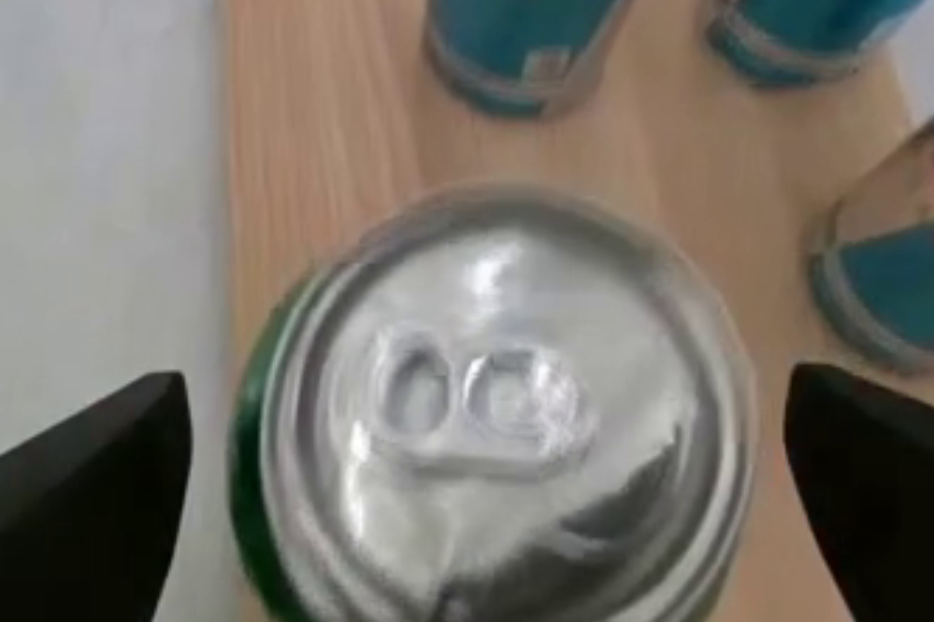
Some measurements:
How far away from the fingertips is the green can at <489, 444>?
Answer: 1.4 centimetres
